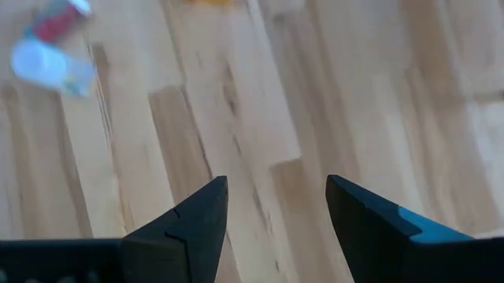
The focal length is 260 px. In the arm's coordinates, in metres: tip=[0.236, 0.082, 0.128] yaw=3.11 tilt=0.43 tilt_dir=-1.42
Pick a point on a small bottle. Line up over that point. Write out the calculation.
Small bottle: pixel (44, 66)
Spot straight below the gripper: (280, 170)
Gap right in the picture: about -0.183 m
Gap up in the picture: about 0.082 m
Picture right, in the arm's axes = (cos(yaw), sin(yaw)) = (cos(3.11), sin(3.11)) = (-1.000, 0.032)
Picture up, in the arm's axes = (-sin(yaw), cos(yaw)) = (-0.032, -1.000)
Move = gap right * picture right + gap up * picture up = -0.183 * (-1.000, 0.032) + 0.082 * (-0.032, -1.000) = (0.180, -0.088) m
New position = tip + move = (0.236, 0.082) + (0.180, -0.088) = (0.416, -0.006) m
Distance to move = sqrt(0.180^2 + (-0.088)^2) = 0.200 m
Lined up before moving (within 0.02 m)? 0.200 >= 0.02, so no
